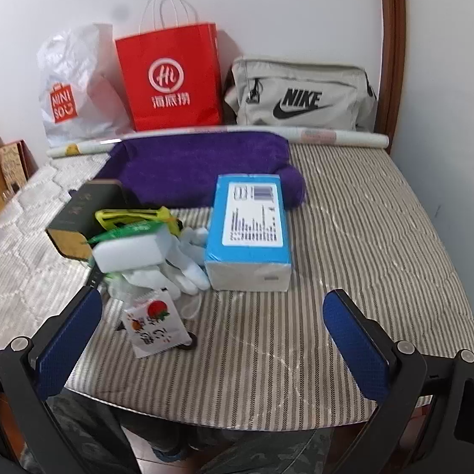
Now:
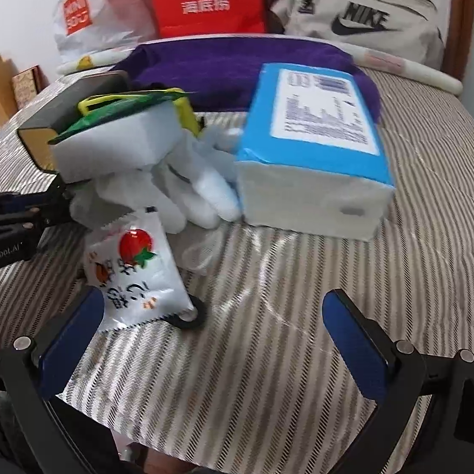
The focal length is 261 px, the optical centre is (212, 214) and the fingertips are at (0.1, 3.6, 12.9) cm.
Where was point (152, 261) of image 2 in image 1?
[167, 316]
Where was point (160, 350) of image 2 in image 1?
[174, 364]
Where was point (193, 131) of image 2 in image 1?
[177, 235]
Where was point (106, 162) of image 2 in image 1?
[133, 263]
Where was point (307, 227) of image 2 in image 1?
[249, 288]
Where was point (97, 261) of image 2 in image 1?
[133, 319]
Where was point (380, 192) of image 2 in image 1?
[284, 268]
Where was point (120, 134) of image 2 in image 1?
[140, 247]
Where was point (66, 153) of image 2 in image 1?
[104, 256]
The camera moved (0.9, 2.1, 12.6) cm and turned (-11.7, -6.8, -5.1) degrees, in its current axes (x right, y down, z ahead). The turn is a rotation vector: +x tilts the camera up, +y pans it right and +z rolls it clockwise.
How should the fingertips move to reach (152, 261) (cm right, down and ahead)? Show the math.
Same point in image 1: (167, 316)
Lens distortion: too large to triangulate
Estimated depth ≈ 13.3 cm
Right of the camera = (x − centre x) × depth / focal length = (152 − 212) × 13.3 / 261 = -3.1 cm
Down from the camera = (y − centre y) × depth / focal length = (261 − 214) × 13.3 / 261 = 2.4 cm
Offset = (right, down, depth) − fingertips = (-3.1, 2.4, 13.3) − (0.1, 3.6, 12.9) = (-3.2, -1.2, 0.4) cm
Between the fingers? maybe
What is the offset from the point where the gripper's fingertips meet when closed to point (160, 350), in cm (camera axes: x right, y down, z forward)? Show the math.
Same point in image 1: (174, 364)
Lens distortion: too large to triangulate
Estimated depth ≈ 12.6 cm
Right of the camera ≈ -2.9 cm
Down from the camera ≈ 7.4 cm
Offset = (right, down, depth) − fingertips = (-2.9, 7.4, 12.6) − (0.1, 3.6, 12.9) = (-3.0, 3.8, -0.3) cm
Between the fingers? no
